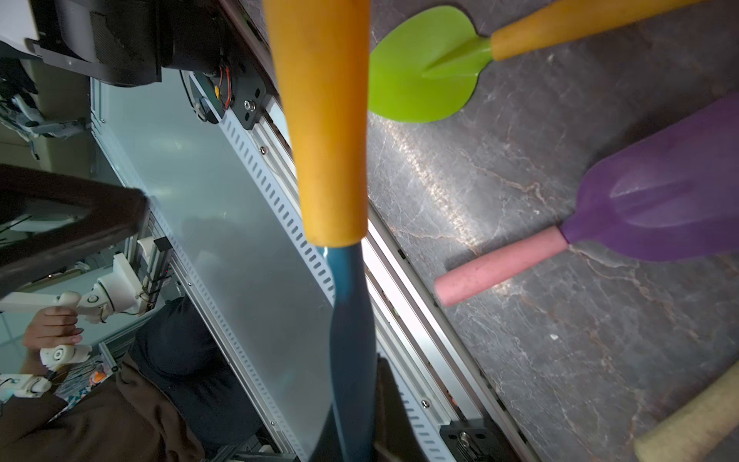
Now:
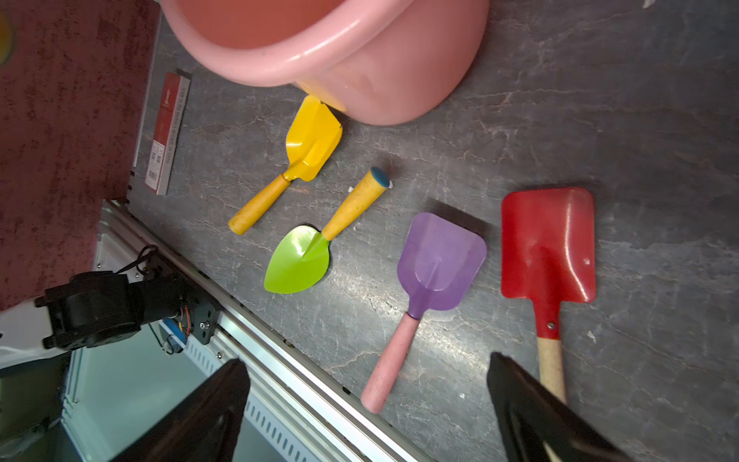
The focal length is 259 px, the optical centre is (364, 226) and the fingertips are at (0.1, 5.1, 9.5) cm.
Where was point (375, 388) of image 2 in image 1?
[461, 286]
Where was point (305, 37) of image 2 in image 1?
out of view
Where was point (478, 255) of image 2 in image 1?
out of view
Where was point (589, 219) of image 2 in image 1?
out of view
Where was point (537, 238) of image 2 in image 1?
out of view
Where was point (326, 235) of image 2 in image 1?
[497, 46]
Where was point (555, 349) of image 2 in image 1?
out of view
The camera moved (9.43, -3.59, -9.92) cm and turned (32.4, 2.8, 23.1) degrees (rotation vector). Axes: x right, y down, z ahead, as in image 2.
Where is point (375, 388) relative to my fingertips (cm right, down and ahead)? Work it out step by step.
In image 1: (461, 286)
Lens distortion: small
Without the rotation = (461, 286) rotated by (-32.4, -2.8, -23.1) degrees = (529, 416)
Shift in x = 529 − 375 = 154 px
Pixels from centre = 529 − 364 = 165 px
Depth = (focal length × move right − pixels from centre × move ahead) / shift = (259 × 9.43 − 165 × (-9.92)) / 154 = (2442.37 − (-1636.8)) / 154 = 4079.17 / 154 = 26.5 cm
Right of the camera ≈ 1.1 cm
Down from the camera ≈ 15.5 cm
From the fingertips = (right, down, depth) − fingertips = (1.1, 15.5, 26.5) − (0.1, 5.1, 9.5) = (1.0, 10.4, 17.0) cm
Between the fingers? no
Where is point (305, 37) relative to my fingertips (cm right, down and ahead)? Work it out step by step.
In image 1: out of view, so can't triangulate
Depth by eye ≈ 11.3 cm
Right of the camera ≈ -2.6 cm
Down from the camera ≈ -7.6 cm
From the fingertips = (right, down, depth) − fingertips = (-2.6, -7.6, 11.3) − (0.1, 5.1, 9.5) = (-2.7, -12.7, 1.8) cm
Between the fingers? no
